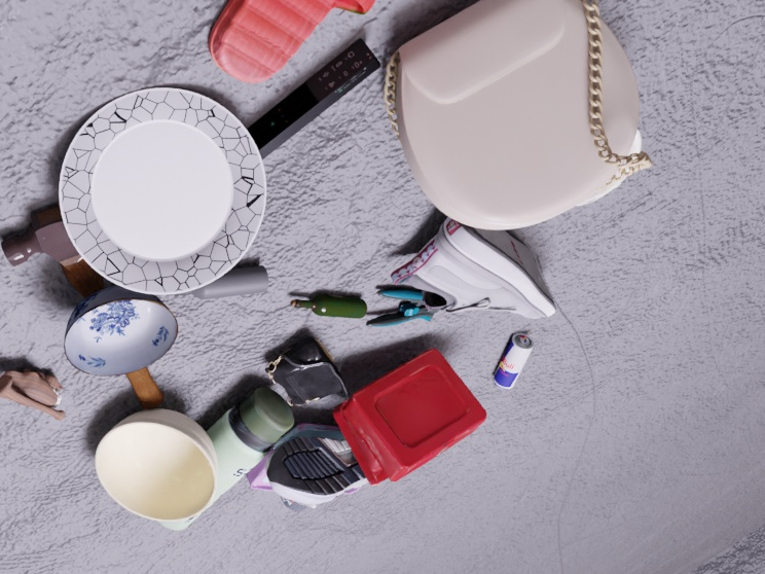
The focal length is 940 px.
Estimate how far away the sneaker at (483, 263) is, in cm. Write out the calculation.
Edge pixels: (391, 273), (556, 310)
Physical size parallel to the image plane ≈ 20.8 cm
Size in pixels = √((556 − 391)² + (310 − 273)²) = 169 px
Depth = focal length × physical size ÷ size in pixels = 940 × 20.8 ÷ 169 = 115.7 cm
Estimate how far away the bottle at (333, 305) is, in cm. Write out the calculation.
Edge pixels: (290, 303), (367, 307)
Physical size parallel to the image plane ≈ 9.2 cm
Size in pixels = √((367 − 290)² + (307 − 303)²) = 77 px
Depth = focal length × physical size ÷ size in pixels = 940 × 9.2 ÷ 77 = 112.3 cm
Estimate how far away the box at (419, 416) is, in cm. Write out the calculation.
Edge pixels: (352, 452), (463, 382)
Physical size parallel to the image plane ≈ 17.3 cm
Size in pixels = √((463 − 352)² + (452 − 382)²) = 131 px
Depth = focal length × physical size ÷ size in pixels = 940 × 17.3 ÷ 131 = 124.1 cm
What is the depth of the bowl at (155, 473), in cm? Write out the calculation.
Edge pixels: (94, 464), (216, 464)
Physical size parallel to the image plane ≈ 14.9 cm
Size in pixels = 216 − 94 = 122 px
Depth = focal length × physical size ÷ size in pixels = 940 × 14.9 ÷ 122 = 114.8 cm
